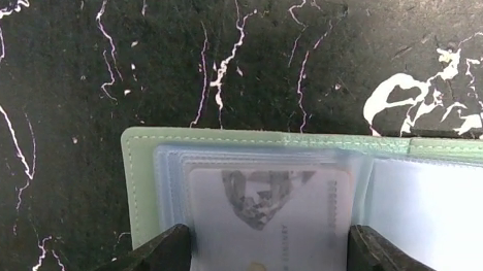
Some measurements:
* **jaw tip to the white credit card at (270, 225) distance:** 0.012 meters
